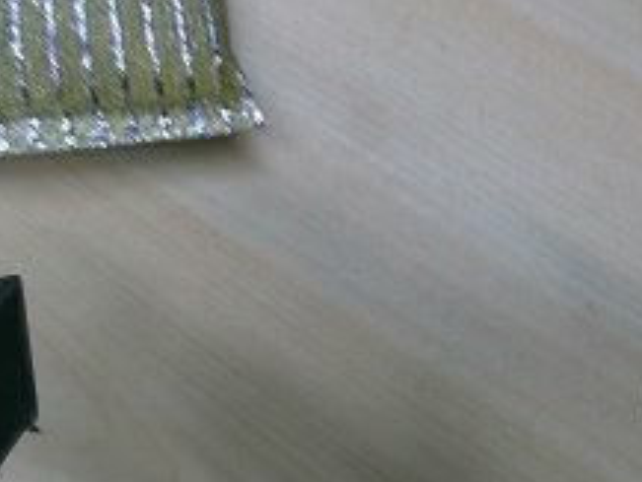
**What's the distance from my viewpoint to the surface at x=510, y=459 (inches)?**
5.2 in

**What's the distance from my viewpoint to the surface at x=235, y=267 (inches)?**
5.3 in

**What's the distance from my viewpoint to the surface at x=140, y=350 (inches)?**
5.1 in

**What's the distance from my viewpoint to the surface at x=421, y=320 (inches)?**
5.4 in

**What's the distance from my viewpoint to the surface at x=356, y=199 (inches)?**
5.5 in

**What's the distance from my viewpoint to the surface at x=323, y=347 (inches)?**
5.2 in

